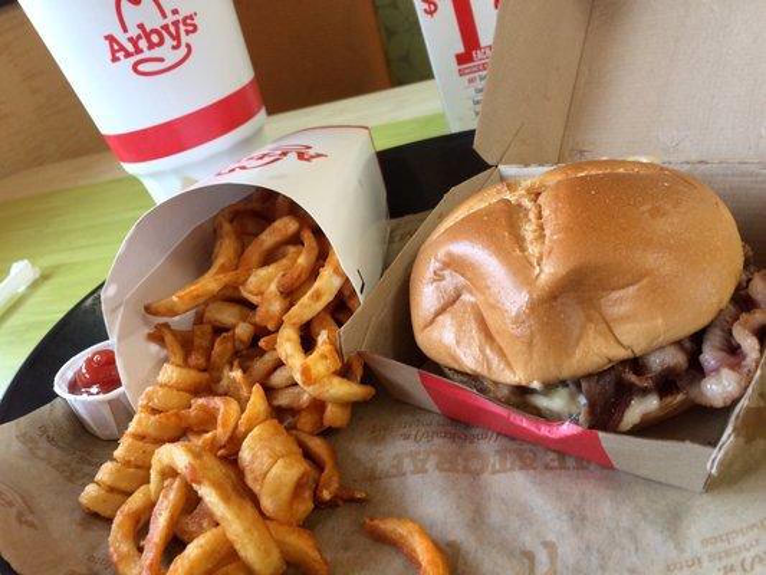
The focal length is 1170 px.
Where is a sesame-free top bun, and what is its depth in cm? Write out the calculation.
Location: (574, 270)
Opposite edges: (413, 311), (737, 233)
Size in the image = √((737 − 413)² + (311 − 233)²) = 333 px
True size ≈ 11.2 cm
Distance from the camera = focal length × true size ÷ size in the image = 1170 × 11.2 ÷ 333 = 39.4 cm
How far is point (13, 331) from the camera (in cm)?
57.5
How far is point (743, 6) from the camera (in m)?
0.466
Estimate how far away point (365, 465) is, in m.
0.428
